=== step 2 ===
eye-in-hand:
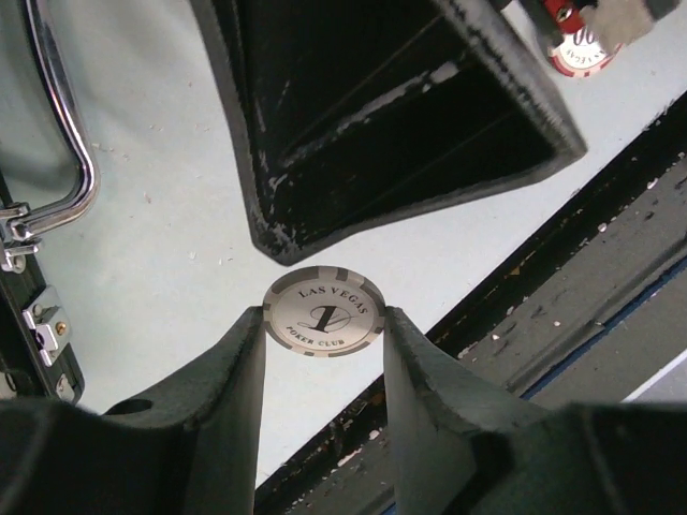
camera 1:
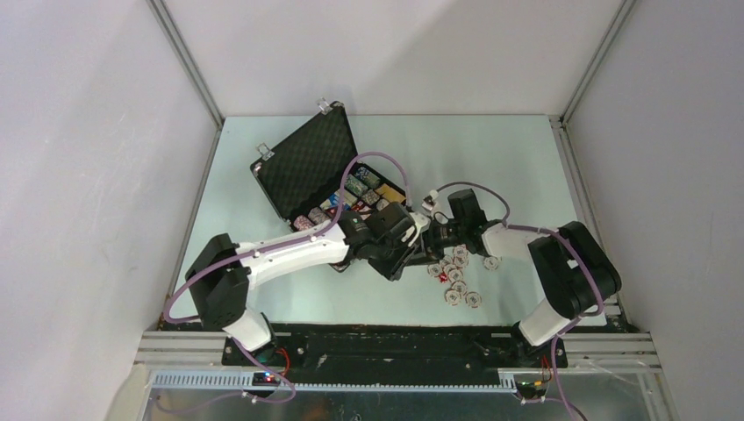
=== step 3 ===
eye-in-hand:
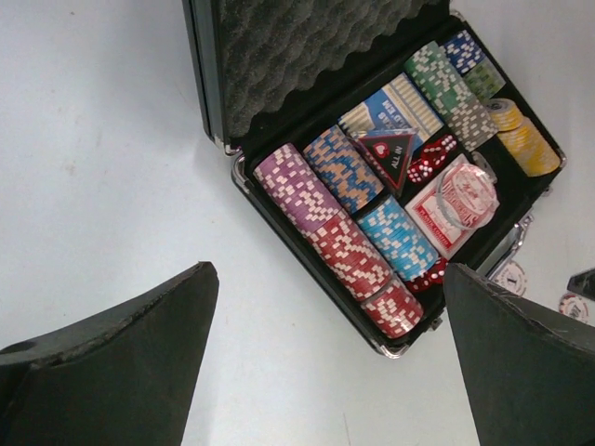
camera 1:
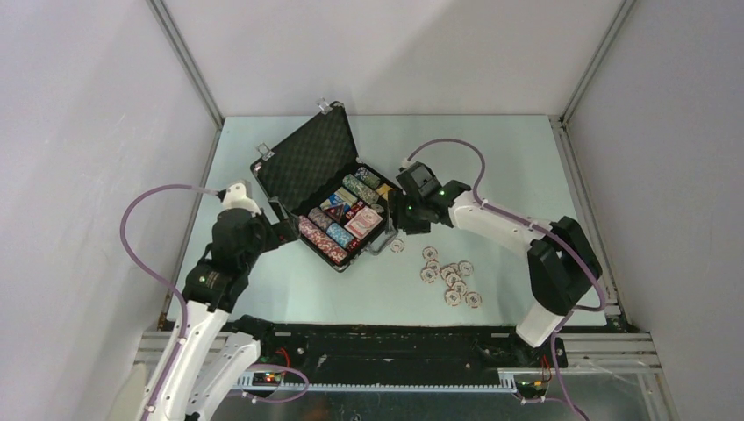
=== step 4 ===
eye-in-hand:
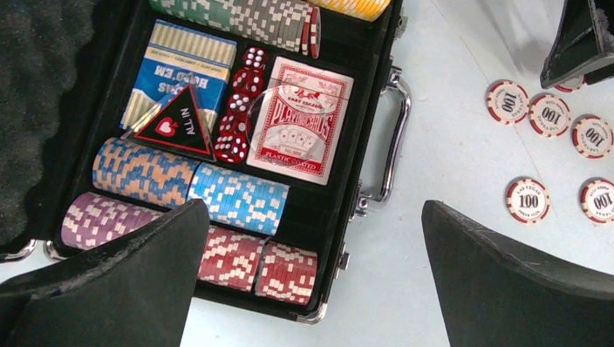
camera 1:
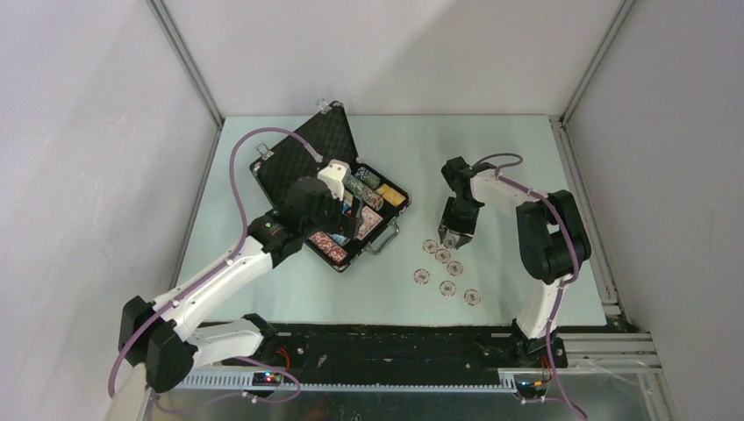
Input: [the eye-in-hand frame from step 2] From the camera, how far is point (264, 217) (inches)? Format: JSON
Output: {"answer_in": 4.3}
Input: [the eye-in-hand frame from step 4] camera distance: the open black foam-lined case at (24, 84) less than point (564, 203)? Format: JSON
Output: {"answer": true}
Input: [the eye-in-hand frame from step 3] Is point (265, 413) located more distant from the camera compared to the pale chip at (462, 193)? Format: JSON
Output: {"answer": false}
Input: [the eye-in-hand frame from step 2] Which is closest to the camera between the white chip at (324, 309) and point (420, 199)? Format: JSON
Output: {"answer": "point (420, 199)"}
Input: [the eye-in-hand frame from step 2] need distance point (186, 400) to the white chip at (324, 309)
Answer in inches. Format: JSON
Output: {"answer_in": 2.9}
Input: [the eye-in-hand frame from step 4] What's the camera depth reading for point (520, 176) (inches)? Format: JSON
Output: {"answer_in": 13.1}
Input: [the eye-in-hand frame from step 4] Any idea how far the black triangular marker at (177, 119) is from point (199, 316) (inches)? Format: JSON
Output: {"answer_in": 6.2}
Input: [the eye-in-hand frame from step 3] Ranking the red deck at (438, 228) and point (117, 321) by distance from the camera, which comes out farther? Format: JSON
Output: {"answer": "red deck at (438, 228)"}
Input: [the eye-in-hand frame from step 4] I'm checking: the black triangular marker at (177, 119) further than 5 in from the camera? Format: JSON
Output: {"answer": true}
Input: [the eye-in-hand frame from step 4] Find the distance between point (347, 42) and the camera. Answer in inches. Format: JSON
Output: {"answer_in": 12.6}
